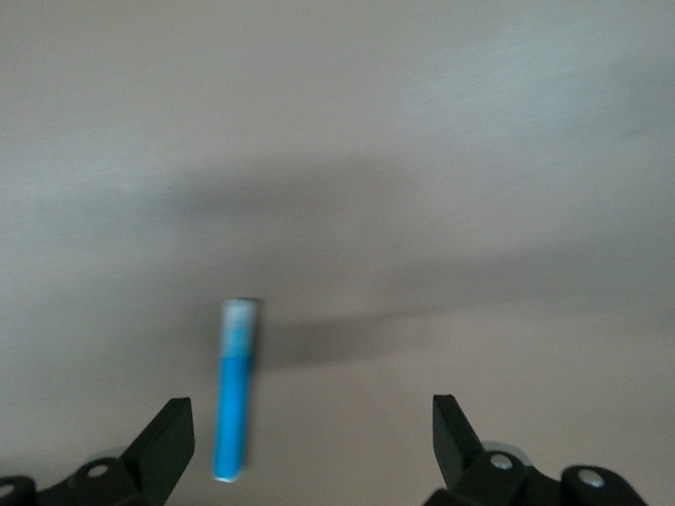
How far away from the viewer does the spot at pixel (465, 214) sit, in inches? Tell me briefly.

The depth is 9.2 inches.

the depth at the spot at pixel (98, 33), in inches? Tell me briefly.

It's roughly 8.8 inches from the lens.

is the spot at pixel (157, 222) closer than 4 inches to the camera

No

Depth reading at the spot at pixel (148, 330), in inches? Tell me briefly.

Maybe 10.6 inches.

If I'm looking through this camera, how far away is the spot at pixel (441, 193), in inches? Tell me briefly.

Looks like 9.1 inches.

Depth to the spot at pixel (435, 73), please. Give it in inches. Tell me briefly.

The spot at pixel (435, 73) sits about 8.5 inches away.

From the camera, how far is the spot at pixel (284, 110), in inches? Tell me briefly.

Estimated at 8.9 inches.

